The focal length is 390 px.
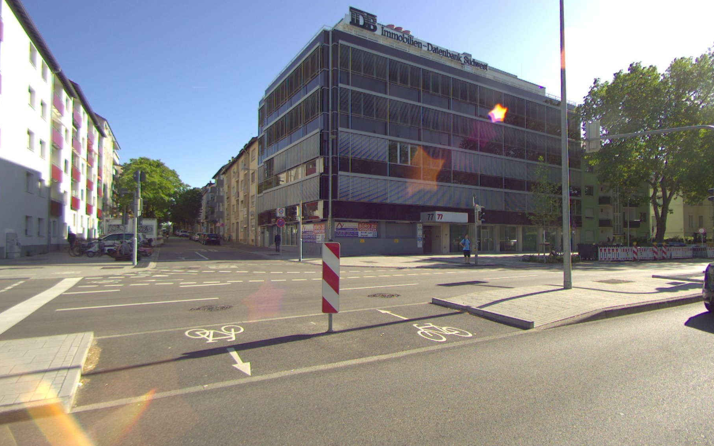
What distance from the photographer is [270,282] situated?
11589mm

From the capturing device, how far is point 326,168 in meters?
30.0

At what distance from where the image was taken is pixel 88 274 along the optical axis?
13760 millimetres

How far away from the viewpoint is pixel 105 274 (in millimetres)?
14012

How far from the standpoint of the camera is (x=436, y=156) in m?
37.5

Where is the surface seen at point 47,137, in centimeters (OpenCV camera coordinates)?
(-2392, -638, 3049)

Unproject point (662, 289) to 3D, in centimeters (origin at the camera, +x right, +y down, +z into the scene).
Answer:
(726, 152, 914)

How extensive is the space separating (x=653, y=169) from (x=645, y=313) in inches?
1495

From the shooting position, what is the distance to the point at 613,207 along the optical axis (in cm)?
5218

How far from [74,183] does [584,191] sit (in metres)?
58.6

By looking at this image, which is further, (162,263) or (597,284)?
(162,263)

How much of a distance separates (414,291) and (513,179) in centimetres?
3542

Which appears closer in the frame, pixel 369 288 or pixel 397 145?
pixel 369 288

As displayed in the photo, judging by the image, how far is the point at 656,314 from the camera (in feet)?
23.7

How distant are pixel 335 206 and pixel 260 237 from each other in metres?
18.3

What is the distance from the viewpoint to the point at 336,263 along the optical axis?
19.3ft

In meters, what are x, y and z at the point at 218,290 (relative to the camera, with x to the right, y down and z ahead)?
(-3.48, 1.64, 9.80)

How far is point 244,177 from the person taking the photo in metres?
52.6

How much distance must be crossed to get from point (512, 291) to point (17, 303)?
33.6ft

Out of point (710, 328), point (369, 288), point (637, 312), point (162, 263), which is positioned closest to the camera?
point (710, 328)

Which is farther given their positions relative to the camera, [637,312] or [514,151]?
[514,151]

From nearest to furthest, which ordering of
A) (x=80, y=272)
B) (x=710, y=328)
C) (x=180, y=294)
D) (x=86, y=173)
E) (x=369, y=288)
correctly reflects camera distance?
(x=710, y=328) < (x=180, y=294) < (x=369, y=288) < (x=80, y=272) < (x=86, y=173)

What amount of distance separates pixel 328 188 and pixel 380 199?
191 inches
